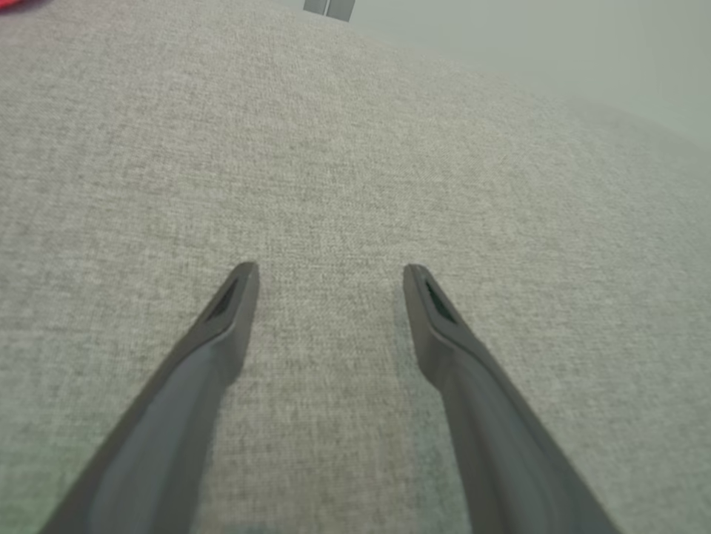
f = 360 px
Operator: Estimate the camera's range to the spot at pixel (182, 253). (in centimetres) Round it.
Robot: approx. 9 cm
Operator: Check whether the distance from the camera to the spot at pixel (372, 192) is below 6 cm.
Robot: no
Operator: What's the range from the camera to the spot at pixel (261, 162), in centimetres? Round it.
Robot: approx. 12 cm
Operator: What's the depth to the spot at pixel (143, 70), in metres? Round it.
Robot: approx. 0.13 m
